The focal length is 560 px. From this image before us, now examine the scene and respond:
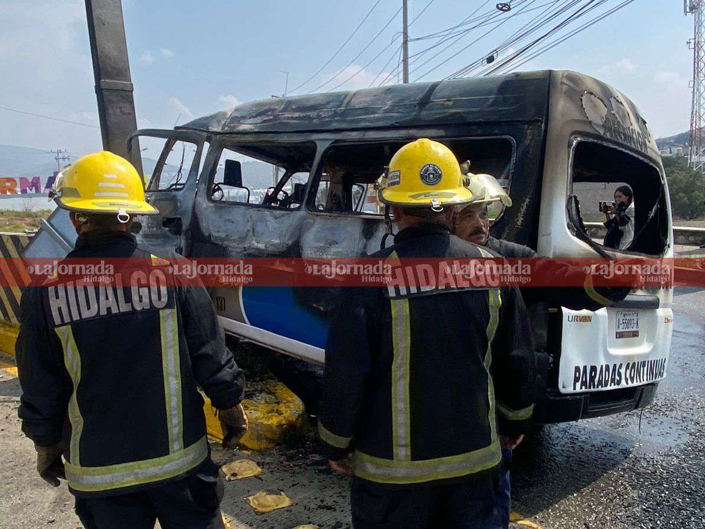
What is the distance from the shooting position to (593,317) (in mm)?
2938

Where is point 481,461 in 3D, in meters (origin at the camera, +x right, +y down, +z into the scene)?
(0.38, 0.59, 1.67)

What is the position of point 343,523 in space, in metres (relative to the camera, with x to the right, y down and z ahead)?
(-0.04, 1.22, 2.62)

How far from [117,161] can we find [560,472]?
2.88 m

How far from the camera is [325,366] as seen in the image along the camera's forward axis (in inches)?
65.6

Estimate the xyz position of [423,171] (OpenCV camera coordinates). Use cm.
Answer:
(22, -29, 173)

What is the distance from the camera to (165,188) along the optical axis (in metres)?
4.74

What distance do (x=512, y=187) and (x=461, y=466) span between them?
1.79 metres

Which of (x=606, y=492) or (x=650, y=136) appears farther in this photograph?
(x=650, y=136)

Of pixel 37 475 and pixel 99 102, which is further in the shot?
pixel 99 102

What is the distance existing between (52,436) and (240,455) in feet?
5.77

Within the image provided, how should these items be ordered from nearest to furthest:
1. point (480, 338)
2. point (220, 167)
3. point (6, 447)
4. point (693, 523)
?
1. point (480, 338)
2. point (693, 523)
3. point (6, 447)
4. point (220, 167)

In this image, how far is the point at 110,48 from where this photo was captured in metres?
5.08

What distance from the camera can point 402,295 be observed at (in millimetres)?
1583

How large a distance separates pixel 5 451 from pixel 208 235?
6.30ft

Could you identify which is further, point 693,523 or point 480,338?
point 693,523

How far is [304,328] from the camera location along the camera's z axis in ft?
12.0

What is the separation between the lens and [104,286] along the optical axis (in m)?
1.62

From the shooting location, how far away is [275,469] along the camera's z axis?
3132 millimetres

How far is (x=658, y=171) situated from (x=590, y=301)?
2.01m

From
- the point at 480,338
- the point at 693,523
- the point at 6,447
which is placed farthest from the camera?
the point at 6,447

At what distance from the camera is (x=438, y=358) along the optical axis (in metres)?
1.59

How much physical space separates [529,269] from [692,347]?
4426 mm
